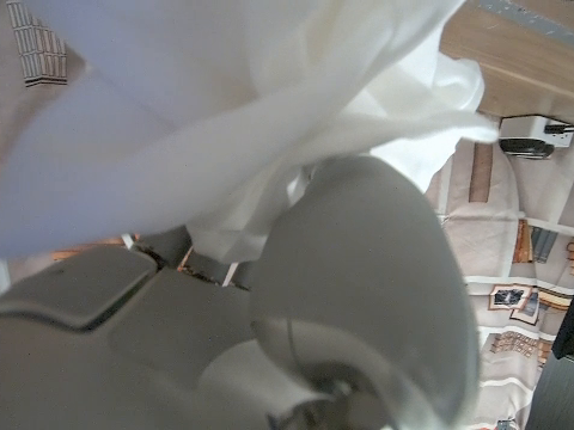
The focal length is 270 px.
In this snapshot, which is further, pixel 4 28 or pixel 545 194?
pixel 545 194

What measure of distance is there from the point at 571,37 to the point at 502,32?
0.070 m

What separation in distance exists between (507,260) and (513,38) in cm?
54.6

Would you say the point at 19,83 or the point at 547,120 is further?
the point at 547,120

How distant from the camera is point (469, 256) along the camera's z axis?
0.674m

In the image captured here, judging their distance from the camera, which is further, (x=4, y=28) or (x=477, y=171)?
(x=477, y=171)

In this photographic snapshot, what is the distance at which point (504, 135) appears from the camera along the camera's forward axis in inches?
25.83

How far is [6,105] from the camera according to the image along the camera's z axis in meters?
0.383

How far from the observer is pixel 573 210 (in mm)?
755

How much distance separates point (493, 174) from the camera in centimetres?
65.6

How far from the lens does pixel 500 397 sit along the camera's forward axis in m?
0.812

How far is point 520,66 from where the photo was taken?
40.5cm

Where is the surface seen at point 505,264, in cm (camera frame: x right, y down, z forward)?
(54.8, 11.7, 69.6)

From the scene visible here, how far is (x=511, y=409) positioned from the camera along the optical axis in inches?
32.54

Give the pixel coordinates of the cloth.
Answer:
(233, 108)

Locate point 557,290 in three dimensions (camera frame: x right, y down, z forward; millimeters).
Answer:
(745, 195, 769)

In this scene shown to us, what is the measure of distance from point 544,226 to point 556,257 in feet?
0.315

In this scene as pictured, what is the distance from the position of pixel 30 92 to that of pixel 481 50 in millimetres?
647
